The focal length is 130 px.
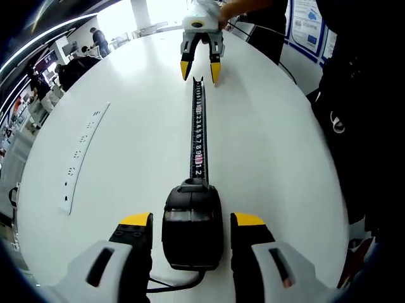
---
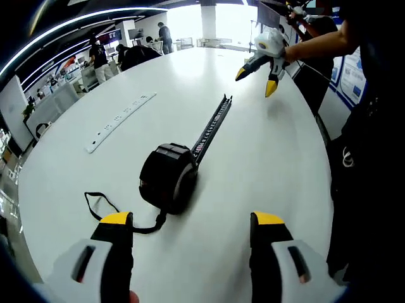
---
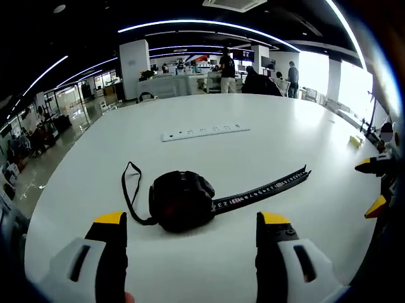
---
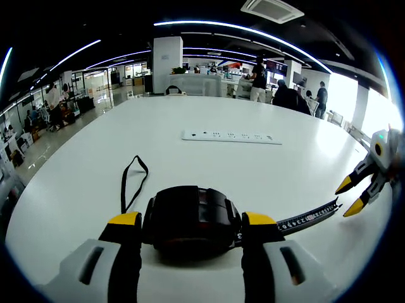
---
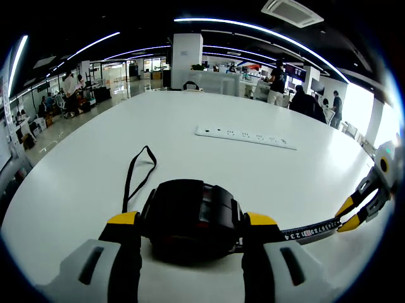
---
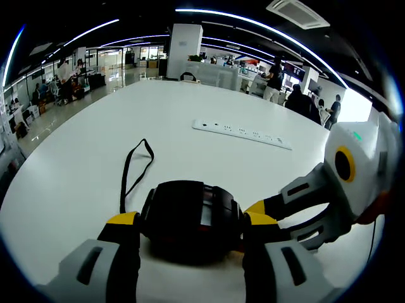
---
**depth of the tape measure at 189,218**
The camera's distance to the tape measure at 189,218 comes out to 3.0 inches.

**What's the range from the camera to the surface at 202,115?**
Along the camera's viewing axis, the surface at 202,115 is 15.0 inches out.

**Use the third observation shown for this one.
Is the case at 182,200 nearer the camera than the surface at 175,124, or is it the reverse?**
When the case at 182,200 and the surface at 175,124 are compared by distance to the camera, the closer is the case at 182,200.

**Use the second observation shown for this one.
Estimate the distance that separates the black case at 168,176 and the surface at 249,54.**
The estimated distance from the surface at 249,54 to the black case at 168,176 is 66.1 inches.

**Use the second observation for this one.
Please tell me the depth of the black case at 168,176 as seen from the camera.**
The camera sees the black case at 168,176 at a depth of 5.3 inches.

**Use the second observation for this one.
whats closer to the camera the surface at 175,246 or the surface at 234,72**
The surface at 175,246 and the surface at 234,72 differ in depth, and the closer of them is the surface at 175,246.

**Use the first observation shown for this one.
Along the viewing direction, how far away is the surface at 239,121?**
As far as I can tell, the surface at 239,121 is 9.0 inches from the camera.

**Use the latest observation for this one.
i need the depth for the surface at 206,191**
The surface at 206,191 lies at roughly 3.6 inches from the camera.

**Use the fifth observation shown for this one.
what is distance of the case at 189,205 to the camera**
The camera's distance to the case at 189,205 comes out to 3.1 inches.

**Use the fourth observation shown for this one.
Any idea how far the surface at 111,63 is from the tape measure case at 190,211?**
distance from the surface at 111,63 to the tape measure case at 190,211 is roughly 278.6 inches

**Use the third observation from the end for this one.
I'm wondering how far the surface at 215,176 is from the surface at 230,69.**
Straight-line distance, the surface at 230,69 to the surface at 215,176: 238.8 inches.

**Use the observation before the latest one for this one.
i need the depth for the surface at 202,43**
The image puts the surface at 202,43 at a depth of 145.9 inches.

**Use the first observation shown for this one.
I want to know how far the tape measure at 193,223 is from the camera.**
The tape measure at 193,223 lies at roughly 2.9 inches from the camera.

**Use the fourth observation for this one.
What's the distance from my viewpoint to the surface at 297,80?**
The surface at 297,80 is at a depth of 98.5 inches.

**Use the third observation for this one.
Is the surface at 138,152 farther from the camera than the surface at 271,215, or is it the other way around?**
Of the surface at 138,152 and the surface at 271,215, the one with the larger depth is the surface at 138,152.

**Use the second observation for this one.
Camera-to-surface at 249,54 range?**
The surface at 249,54 lies at roughly 45.5 inches from the camera.

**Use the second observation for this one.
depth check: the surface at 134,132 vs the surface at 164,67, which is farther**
Between the surface at 134,132 and the surface at 164,67, the object deeper in the scene is the surface at 164,67.

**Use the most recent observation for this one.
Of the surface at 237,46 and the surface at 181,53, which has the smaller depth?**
Looking at the surface at 237,46 and the surface at 181,53, the camera sits closer to the surface at 181,53.

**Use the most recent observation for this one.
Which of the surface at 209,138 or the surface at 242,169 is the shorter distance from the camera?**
Of the two, the surface at 209,138 and the surface at 242,169, the one nearest the camera is the surface at 242,169.

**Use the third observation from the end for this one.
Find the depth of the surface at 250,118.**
From the lens, the surface at 250,118 is about 20.6 inches away.

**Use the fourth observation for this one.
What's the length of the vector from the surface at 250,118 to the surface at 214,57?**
The surface at 214,57 lies at a distance from the surface at 250,118 of about 244.0 inches.

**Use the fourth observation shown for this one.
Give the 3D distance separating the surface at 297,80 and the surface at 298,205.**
The actual distance between the surface at 297,80 and the surface at 298,205 is close to 159.4 inches.

